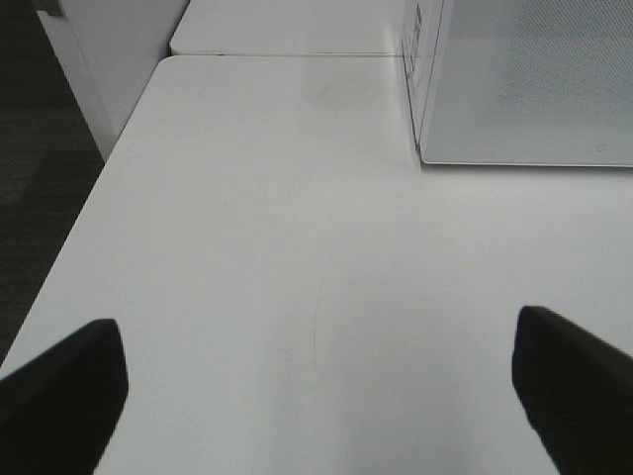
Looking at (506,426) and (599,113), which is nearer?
(506,426)

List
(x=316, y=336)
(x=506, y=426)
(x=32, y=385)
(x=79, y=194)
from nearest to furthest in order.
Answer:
1. (x=32, y=385)
2. (x=506, y=426)
3. (x=316, y=336)
4. (x=79, y=194)

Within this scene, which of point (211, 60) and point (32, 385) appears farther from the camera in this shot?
point (211, 60)

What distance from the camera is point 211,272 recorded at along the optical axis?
1.453 feet

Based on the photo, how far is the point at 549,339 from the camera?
104mm

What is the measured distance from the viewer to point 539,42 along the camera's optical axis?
1.377 feet

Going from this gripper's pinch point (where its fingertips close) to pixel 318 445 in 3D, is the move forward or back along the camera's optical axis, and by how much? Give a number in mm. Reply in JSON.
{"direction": "forward", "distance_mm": 219}

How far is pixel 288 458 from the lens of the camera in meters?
0.335

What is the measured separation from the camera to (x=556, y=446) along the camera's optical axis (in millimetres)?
104

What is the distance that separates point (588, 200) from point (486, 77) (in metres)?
0.172

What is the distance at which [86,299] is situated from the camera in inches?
16.75

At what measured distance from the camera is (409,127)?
583 millimetres

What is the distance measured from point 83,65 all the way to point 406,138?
1.188 feet

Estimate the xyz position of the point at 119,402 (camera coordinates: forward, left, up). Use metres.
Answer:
(0.117, 0.046, -0.044)

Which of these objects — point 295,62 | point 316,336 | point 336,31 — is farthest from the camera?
point 336,31

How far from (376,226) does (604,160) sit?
251 millimetres

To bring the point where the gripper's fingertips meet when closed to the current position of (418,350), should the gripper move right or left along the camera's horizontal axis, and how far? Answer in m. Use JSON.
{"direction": "right", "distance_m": 0.083}

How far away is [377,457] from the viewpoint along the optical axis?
0.334 meters

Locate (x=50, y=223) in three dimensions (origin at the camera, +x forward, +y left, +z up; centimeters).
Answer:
(142.9, 76.5, -2.1)

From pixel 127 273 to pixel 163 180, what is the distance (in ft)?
0.405

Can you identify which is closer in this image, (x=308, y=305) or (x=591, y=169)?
(x=308, y=305)

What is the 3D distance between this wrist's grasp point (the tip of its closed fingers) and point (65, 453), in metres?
0.056

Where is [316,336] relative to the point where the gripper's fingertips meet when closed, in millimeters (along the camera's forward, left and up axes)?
(277, -1, -67)

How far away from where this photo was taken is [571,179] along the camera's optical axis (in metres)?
0.520

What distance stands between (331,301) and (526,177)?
260mm

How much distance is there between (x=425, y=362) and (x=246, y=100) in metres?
0.398

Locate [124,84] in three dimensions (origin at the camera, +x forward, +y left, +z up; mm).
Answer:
(596, 231, 159)
